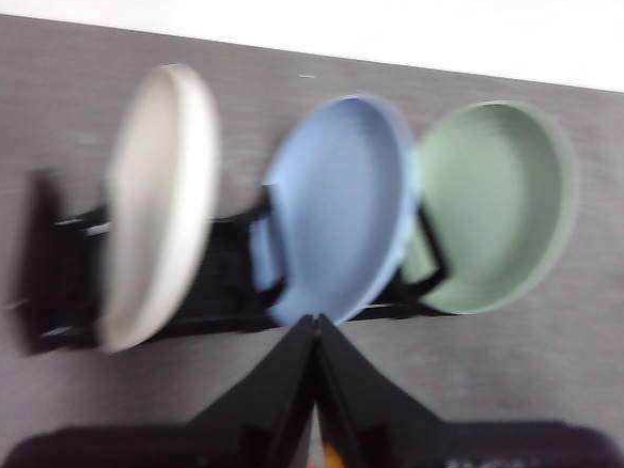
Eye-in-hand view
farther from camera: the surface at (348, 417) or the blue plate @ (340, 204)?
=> the blue plate @ (340, 204)
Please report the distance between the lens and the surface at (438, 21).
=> 72 centimetres
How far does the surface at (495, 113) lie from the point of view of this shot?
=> 46 centimetres
